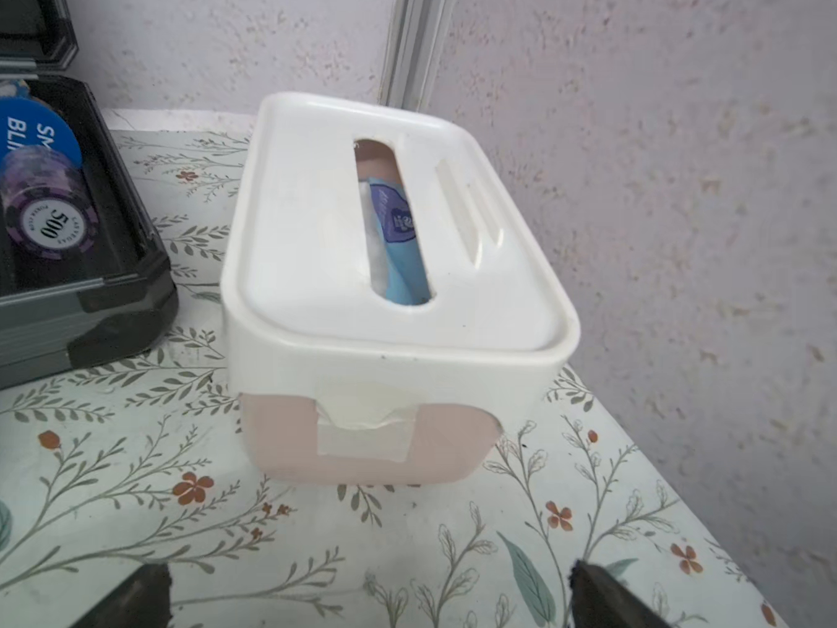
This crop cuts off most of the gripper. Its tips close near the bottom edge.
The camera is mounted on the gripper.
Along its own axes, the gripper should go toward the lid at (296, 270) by 27mm to the left and 49mm up.
